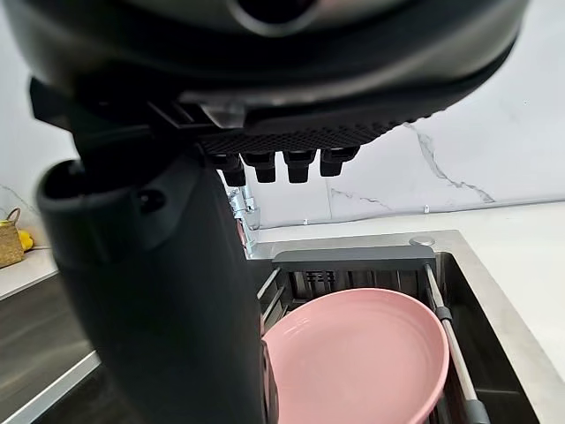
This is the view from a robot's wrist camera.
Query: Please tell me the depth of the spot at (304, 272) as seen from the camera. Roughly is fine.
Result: Roughly 14 inches.
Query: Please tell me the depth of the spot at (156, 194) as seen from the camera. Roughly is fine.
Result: Roughly 2 inches.
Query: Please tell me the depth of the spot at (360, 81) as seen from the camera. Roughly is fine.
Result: Roughly 2 inches.
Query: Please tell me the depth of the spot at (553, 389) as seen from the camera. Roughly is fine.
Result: Roughly 6 inches.
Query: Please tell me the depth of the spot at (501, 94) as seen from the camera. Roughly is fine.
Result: Roughly 14 inches.
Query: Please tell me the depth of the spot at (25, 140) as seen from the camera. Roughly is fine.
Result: Roughly 28 inches.
